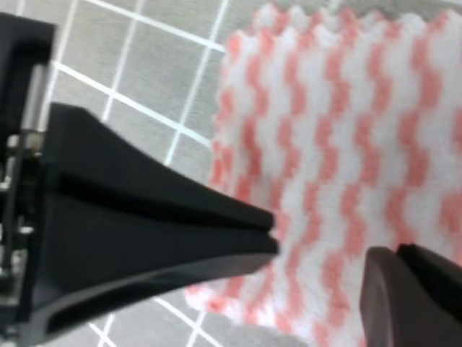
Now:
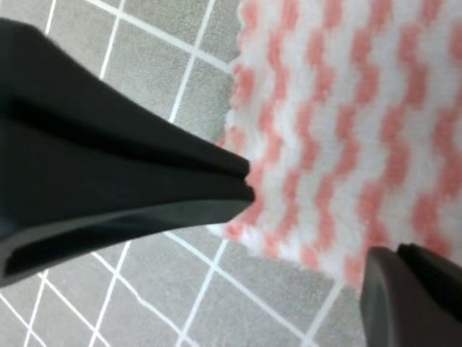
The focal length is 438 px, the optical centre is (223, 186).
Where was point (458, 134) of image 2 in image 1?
[409, 212]
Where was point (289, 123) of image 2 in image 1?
[263, 196]
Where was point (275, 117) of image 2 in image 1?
[251, 190]
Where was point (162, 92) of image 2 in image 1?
hidden
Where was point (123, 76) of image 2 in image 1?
hidden
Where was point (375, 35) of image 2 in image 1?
[335, 123]
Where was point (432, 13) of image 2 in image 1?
[383, 105]
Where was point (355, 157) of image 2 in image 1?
[322, 229]
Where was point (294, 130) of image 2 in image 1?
[267, 203]
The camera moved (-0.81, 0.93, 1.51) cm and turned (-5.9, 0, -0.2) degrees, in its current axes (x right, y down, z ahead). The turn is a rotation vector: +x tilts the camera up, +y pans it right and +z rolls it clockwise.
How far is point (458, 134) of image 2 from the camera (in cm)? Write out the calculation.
In image 1: (409, 212)
Lens distortion: small
With the camera's turn undone = (409, 212) rotated by (5.9, 0, 0.2) degrees = (409, 168)
Parallax in x = 409 − 458 = -49 px
Pixels from centre = 409 − 223 = 186 px
Depth = (focal length × move right − pixels from centre × move ahead) / parallax = (438 × (-0.81) − 186 × 1.51) / (-49) = (-354.78 − 280.86) / (-49) = -635.64 / (-49) = 13.0 cm
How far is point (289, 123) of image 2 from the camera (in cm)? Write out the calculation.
In image 1: (263, 196)
Lens distortion: small
With the camera's turn undone = (263, 196) rotated by (5.9, 0, 0.2) degrees = (263, 151)
Parallax in y = 151 − 123 = 28 px
Pixels from centre = 151 − 186 = -35 px
Depth = (focal length × move down − pixels from centre × move ahead) / parallax = (438 × 0.93 − (-35) × 1.51) / 28 = (407.34 − (-52.85)) / 28 = 460.19 / 28 = 16.4 cm
